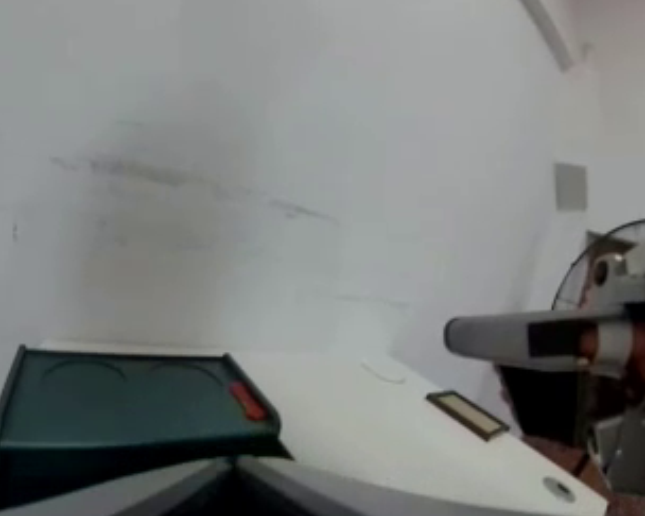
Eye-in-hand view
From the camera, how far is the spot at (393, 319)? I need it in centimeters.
83.4 cm

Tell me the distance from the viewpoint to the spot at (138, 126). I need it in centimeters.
41.0 cm

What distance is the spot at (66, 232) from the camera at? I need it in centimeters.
36.5 cm

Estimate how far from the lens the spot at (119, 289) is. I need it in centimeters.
42.5 cm

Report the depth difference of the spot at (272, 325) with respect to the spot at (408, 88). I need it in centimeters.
-12.0 cm

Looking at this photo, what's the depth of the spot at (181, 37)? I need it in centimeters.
42.5 cm

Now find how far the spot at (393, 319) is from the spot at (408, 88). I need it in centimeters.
54.7 cm

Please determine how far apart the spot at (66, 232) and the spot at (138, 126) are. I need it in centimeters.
19.2 cm

